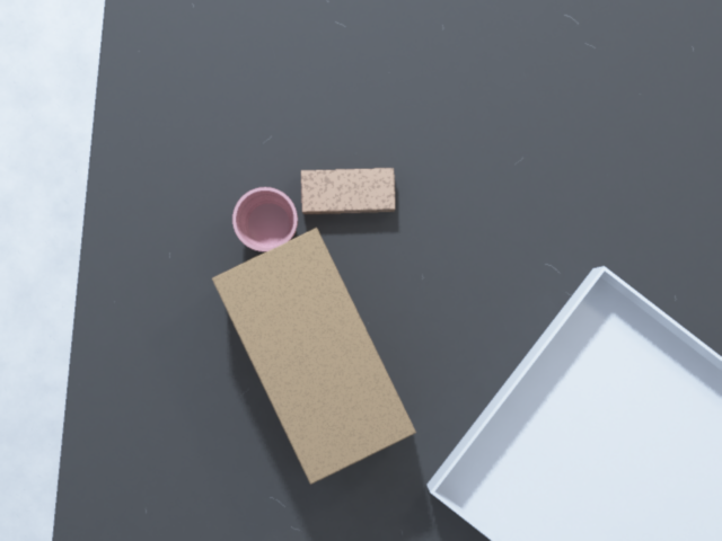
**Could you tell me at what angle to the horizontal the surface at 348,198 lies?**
Roughly 0 degrees.

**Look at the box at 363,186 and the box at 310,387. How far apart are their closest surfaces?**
Roughly 2 cm.

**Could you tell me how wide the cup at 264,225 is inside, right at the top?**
Roughly 5 cm.

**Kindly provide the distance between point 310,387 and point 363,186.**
Roughly 20 cm.

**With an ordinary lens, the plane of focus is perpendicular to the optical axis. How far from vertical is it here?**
Roughly 87 degrees.

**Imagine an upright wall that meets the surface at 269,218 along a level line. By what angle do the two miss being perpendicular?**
Roughly 0 degrees.

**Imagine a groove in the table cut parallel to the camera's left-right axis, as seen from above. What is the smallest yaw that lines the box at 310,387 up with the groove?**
Roughly 64 degrees.

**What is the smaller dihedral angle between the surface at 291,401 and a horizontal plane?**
Roughly 0 degrees.

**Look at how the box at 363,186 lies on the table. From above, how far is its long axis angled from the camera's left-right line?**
Roughly 2 degrees.

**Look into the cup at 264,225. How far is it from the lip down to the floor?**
Roughly 4 cm.

